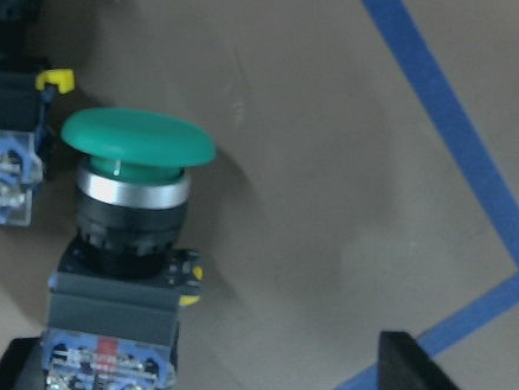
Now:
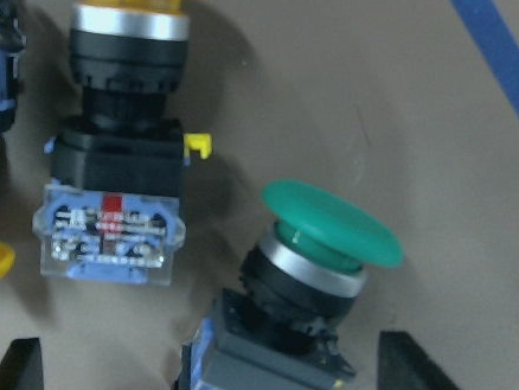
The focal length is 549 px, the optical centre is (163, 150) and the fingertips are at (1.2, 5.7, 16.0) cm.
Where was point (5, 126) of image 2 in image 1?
out of view
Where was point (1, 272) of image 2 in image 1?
out of view
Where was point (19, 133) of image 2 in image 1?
out of view
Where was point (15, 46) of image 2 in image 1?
out of view
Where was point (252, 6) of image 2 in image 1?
out of view
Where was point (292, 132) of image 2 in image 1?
[168, 72]
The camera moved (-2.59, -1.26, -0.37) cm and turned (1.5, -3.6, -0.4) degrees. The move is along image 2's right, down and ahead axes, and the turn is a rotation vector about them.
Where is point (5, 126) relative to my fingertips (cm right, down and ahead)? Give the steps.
Match in image 1: out of view, so can't triangulate
Depth ≈ 14.2 cm
Right of the camera = (x - centre x) · depth / focal length = (5 - 163) · 14.2 / 549 = -4.1 cm
Down from the camera = (y - centre y) · depth / focal length = (126 - 150) · 14.2 / 549 = -0.6 cm
From the fingertips = (right, down, depth) - fingertips = (-4.1, -0.6, 14.2) - (1.2, 5.7, 16.0) = (-5.3, -6.3, -1.8) cm
Would the fingertips close on that exact spot? no
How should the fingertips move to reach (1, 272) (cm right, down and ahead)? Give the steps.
Match in image 1: out of view, so can't triangulate
Depth ≈ 14.4 cm
Right of the camera = (x - centre x) · depth / focal length = (1 - 163) · 14.4 / 549 = -4.2 cm
Down from the camera = (y - centre y) · depth / focal length = (272 - 150) · 14.4 / 549 = 3.2 cm
From the fingertips = (right, down, depth) - fingertips = (-4.2, 3.2, 14.4) - (1.2, 5.7, 16.0) = (-5.4, -2.5, -1.6) cm
Would the fingertips close on that exact spot? no
